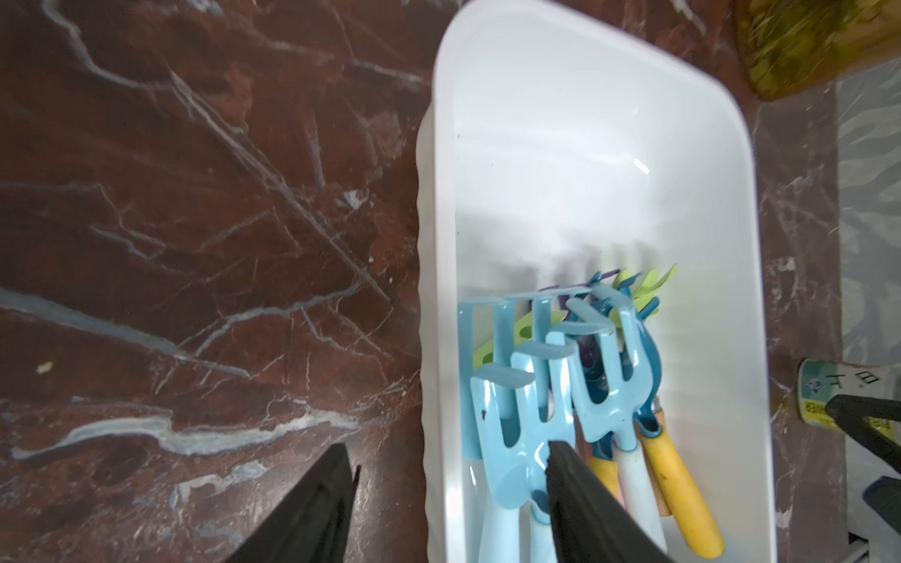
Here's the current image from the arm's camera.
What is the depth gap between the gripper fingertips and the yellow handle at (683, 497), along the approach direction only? 72 millimeters
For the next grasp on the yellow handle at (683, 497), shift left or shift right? right
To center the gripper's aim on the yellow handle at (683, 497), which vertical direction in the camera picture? down
